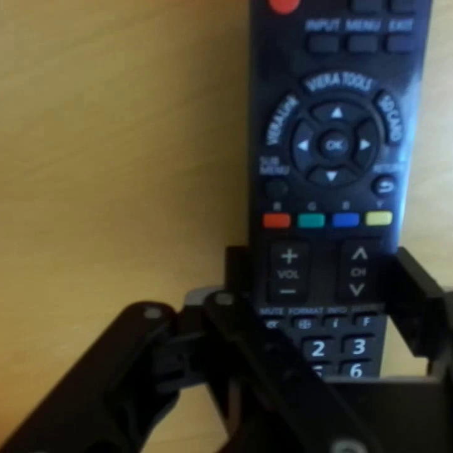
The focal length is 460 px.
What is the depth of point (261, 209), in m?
0.138
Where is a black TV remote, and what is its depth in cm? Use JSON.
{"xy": [338, 49], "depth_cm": 12.3}
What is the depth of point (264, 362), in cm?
9.2
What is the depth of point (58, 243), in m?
0.172
